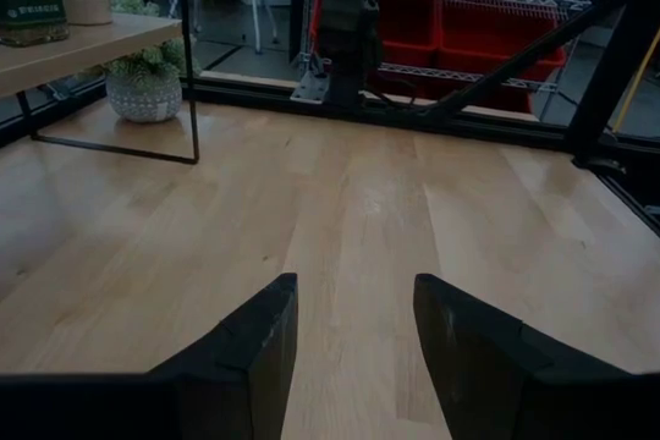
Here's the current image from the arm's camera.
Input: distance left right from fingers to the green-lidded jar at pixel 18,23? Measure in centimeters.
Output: Should be 18 cm left.
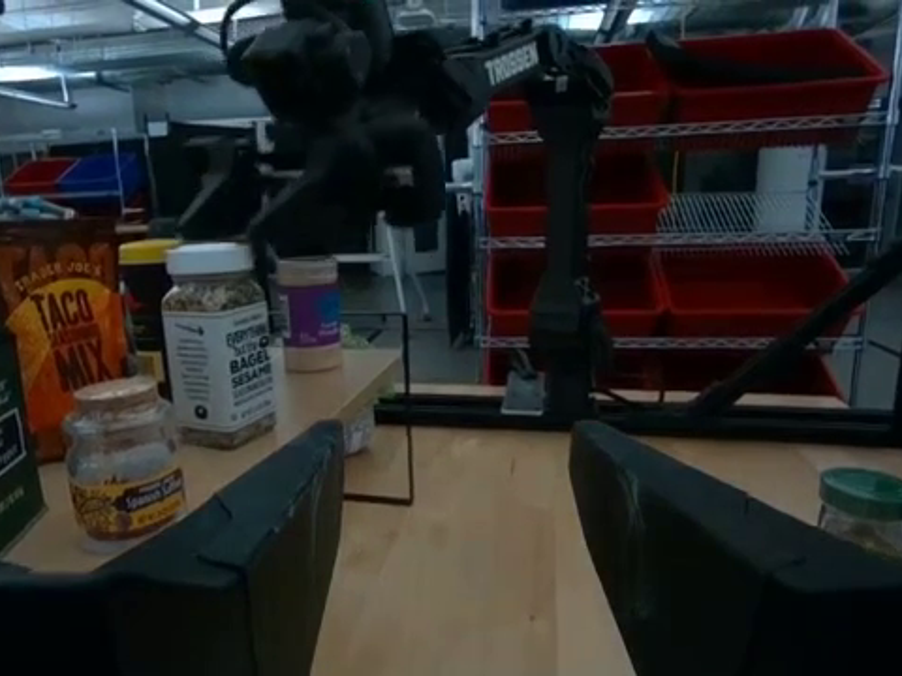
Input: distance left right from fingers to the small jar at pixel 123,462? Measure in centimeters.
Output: Should be 11 cm left.
